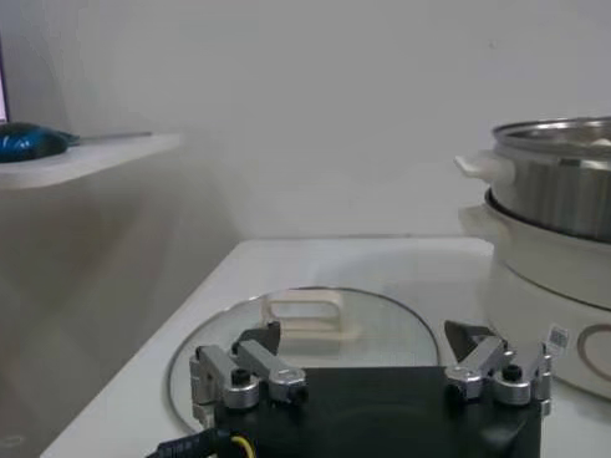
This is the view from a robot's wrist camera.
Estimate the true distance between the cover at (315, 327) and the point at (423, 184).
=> 403 millimetres.
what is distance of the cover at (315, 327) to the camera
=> 424 millimetres.
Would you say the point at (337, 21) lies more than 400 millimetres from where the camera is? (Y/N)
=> Y.
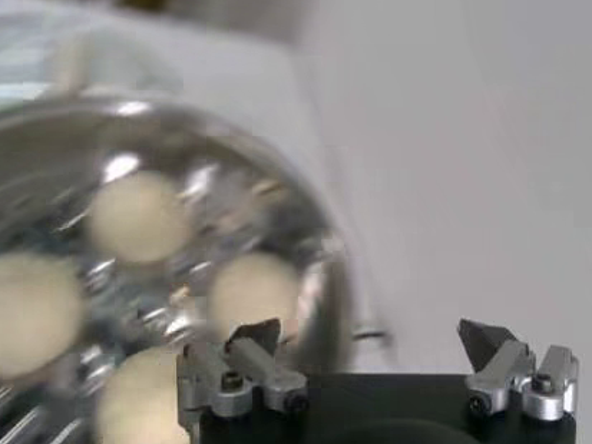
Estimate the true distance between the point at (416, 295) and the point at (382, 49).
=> 351 millimetres.
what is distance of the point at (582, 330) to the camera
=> 385 millimetres.
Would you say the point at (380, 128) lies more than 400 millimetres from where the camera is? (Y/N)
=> Y.
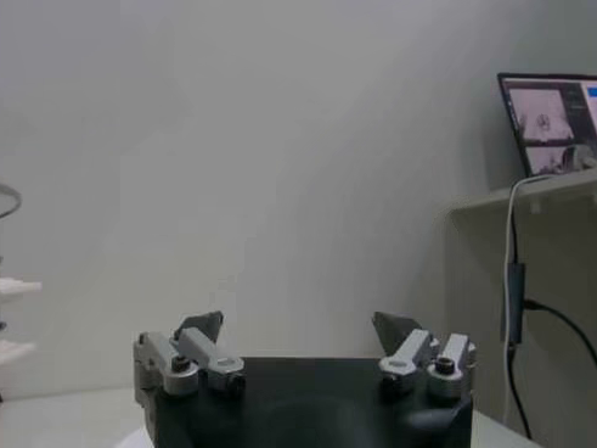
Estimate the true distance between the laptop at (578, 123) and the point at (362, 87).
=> 498 millimetres.
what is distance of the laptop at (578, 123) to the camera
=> 919 millimetres.
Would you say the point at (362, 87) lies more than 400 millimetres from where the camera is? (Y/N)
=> Y.
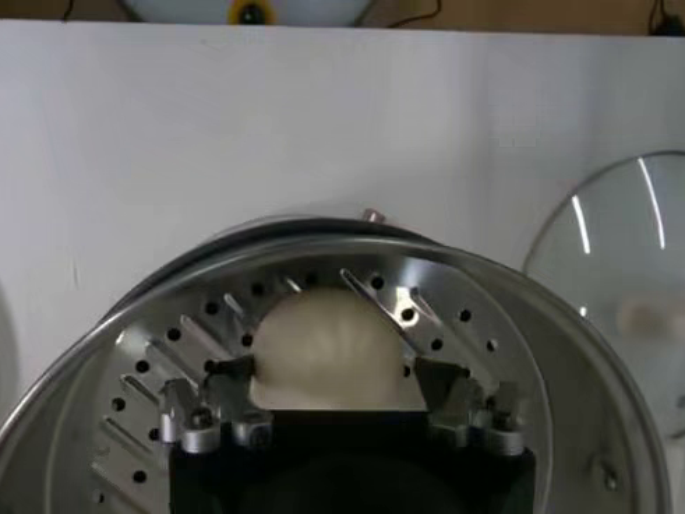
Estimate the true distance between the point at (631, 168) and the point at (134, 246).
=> 435 millimetres.
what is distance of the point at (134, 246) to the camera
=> 347 millimetres.
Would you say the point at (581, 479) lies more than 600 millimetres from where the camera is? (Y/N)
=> N.
